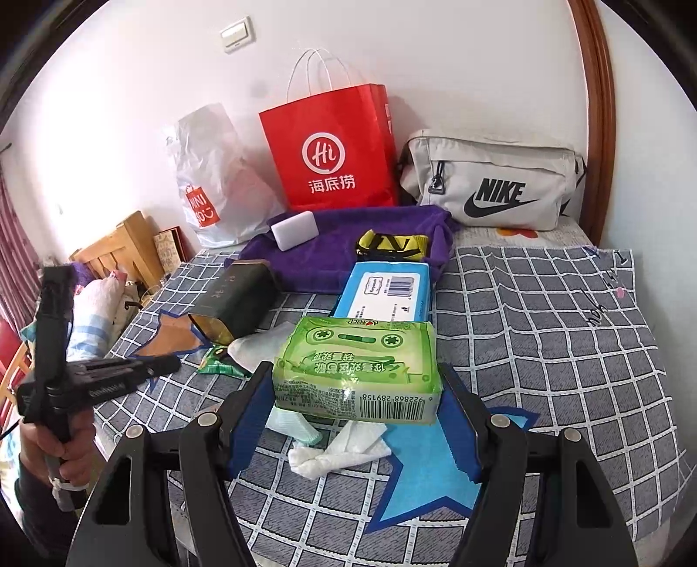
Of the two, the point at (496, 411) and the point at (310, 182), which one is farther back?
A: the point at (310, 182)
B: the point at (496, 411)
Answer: A: the point at (310, 182)
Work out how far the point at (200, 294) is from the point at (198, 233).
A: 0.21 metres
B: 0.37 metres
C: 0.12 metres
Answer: A: 0.21 metres
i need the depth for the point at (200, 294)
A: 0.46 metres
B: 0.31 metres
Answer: A: 0.46 metres
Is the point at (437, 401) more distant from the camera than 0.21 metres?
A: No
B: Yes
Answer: A: No
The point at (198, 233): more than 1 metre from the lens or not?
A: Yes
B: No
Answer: B: No
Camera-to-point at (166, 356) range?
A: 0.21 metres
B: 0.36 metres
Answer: A: 0.21 metres
